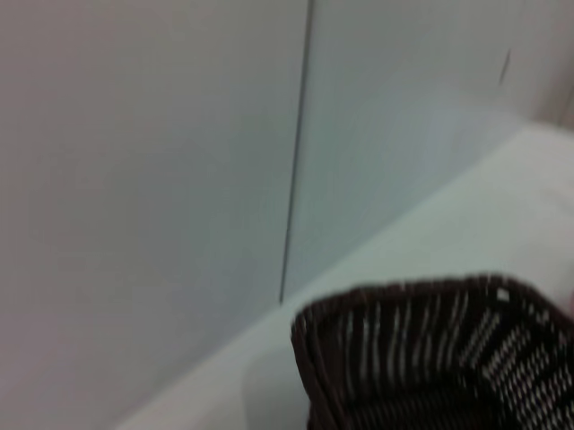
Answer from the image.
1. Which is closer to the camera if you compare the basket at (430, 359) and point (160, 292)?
point (160, 292)
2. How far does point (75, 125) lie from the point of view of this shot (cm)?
approximately 27.2 centimetres
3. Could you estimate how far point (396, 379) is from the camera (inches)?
approximately 19.0 inches
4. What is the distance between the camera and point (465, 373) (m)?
approximately 0.498 metres
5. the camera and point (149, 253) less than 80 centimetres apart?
yes
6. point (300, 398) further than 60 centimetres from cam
no
